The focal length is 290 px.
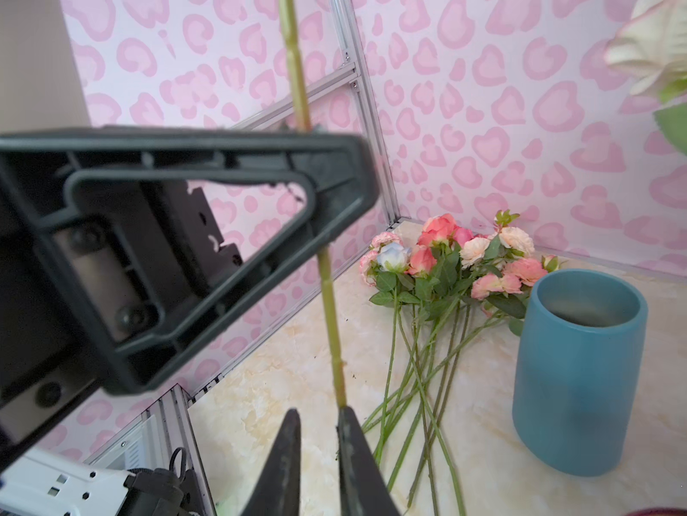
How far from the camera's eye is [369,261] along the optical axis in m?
0.672

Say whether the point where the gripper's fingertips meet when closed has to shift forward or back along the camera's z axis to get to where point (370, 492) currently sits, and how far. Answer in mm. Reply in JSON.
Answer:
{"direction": "back", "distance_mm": 32}

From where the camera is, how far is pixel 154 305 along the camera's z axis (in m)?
0.074

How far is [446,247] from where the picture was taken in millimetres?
616

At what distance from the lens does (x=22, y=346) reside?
0.061 metres

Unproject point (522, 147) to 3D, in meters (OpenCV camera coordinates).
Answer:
(0.327, -0.191, 0.568)

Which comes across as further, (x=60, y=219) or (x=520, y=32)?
(x=520, y=32)

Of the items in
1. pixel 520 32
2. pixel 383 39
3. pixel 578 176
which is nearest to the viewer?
pixel 520 32

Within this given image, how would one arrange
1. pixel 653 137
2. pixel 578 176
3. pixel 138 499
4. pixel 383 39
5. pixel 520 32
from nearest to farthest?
1. pixel 138 499
2. pixel 653 137
3. pixel 520 32
4. pixel 578 176
5. pixel 383 39

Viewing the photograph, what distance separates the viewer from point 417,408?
1.471 ft

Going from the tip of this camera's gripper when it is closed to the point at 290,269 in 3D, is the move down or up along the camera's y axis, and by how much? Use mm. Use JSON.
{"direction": "up", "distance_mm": 48}

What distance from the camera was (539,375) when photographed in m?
0.290

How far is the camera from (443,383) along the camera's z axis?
462 mm

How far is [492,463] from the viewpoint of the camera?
0.371 meters

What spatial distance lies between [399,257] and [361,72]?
1.421 feet

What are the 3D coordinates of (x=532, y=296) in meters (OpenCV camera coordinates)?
(0.165, 0.032, 0.272)

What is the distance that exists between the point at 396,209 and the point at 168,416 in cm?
77.1

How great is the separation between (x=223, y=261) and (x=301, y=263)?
1.81 inches

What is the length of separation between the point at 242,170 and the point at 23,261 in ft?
0.185

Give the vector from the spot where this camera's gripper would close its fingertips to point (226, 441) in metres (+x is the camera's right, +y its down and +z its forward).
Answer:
(-0.198, 0.254, 0.400)

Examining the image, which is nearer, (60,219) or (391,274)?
(60,219)

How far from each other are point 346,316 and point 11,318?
597mm

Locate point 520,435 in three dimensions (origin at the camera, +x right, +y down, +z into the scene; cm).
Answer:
(21.4, 20.3, 37.3)

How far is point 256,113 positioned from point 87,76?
11.27 inches

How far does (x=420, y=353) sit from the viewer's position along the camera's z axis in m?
0.517

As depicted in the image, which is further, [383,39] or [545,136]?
[383,39]

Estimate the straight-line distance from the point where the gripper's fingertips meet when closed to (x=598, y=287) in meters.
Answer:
0.294
